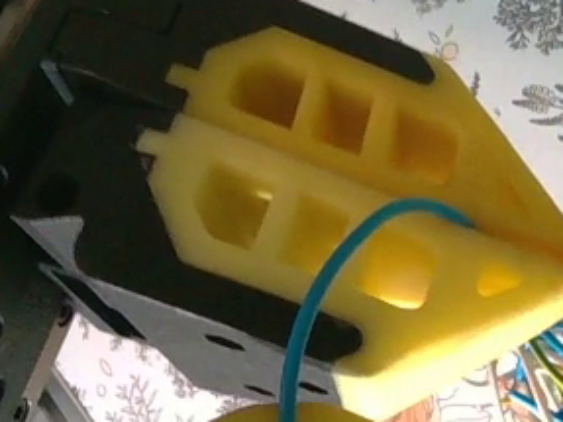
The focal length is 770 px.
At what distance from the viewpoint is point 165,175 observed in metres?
0.102

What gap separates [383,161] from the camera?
0.109 metres

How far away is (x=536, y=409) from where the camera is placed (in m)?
0.258

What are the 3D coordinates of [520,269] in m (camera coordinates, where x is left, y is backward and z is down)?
(-0.033, -0.106, 0.008)

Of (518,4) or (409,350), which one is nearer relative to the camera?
(409,350)

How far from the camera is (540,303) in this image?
0.105 m

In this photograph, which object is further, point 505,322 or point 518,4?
point 518,4

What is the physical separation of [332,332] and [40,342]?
5.5 centimetres

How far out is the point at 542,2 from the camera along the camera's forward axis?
0.283 m

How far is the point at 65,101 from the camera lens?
0.362 feet

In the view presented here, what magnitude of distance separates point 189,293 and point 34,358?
0.045 m

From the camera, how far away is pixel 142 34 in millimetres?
107

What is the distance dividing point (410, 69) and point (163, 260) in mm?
47

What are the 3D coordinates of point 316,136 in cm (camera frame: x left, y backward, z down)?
(-0.5, -10.9, -1.1)

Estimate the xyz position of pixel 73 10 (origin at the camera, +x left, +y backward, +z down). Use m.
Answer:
(0.030, -0.109, -0.029)

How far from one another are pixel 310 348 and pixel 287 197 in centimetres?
2.0

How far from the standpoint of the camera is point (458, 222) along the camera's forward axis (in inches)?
4.21

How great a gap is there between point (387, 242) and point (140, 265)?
0.033 m

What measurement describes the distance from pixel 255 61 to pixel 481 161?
3.6cm

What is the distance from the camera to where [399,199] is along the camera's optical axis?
4.15 inches
